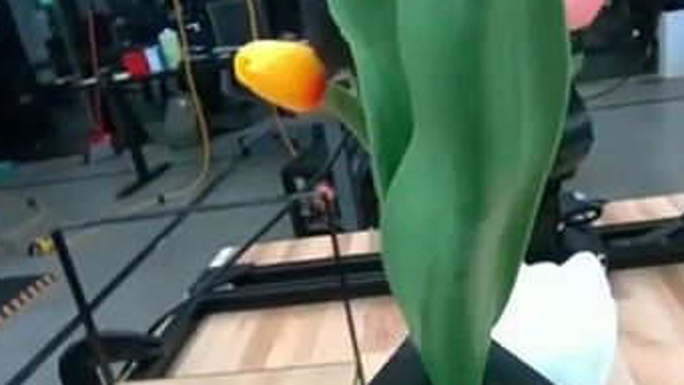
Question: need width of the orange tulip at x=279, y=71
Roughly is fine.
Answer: 42mm

